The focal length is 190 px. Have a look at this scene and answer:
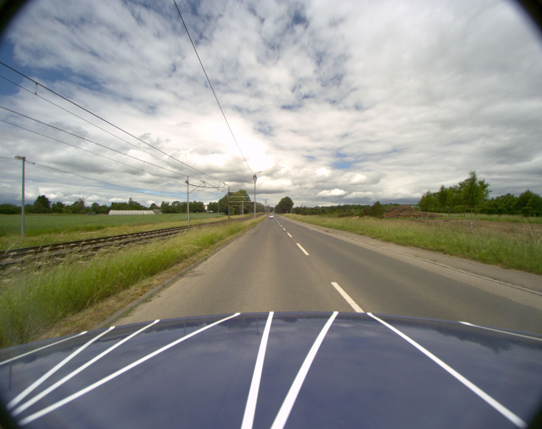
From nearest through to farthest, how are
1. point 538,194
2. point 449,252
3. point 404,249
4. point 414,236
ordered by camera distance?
point 449,252 < point 404,249 < point 414,236 < point 538,194

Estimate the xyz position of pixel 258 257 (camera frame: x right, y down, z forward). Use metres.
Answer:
(-0.56, 1.63, 7.69)

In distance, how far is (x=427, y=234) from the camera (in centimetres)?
1052

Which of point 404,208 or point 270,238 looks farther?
point 404,208

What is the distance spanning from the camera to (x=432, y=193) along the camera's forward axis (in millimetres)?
28994

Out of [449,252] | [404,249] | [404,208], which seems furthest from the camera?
[404,208]

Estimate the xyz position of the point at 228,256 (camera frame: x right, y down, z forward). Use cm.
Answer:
(-181, 165, 786)

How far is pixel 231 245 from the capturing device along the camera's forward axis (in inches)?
424

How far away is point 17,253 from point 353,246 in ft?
54.1

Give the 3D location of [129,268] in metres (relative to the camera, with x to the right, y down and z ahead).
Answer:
(-3.18, 1.15, 4.27)

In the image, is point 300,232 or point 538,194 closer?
point 300,232

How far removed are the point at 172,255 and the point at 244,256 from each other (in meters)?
3.20

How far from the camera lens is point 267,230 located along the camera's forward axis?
1991 cm

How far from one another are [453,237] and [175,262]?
1220 cm

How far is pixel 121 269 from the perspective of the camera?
3612 mm

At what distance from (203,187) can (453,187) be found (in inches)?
1523

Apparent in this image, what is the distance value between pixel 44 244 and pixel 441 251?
72.4 feet

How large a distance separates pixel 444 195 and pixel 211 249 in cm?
2680

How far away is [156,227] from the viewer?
82.7ft

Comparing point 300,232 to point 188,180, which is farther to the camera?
point 188,180

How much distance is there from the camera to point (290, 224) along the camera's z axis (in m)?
30.6

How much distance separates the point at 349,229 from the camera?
16.7 metres

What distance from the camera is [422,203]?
3249cm
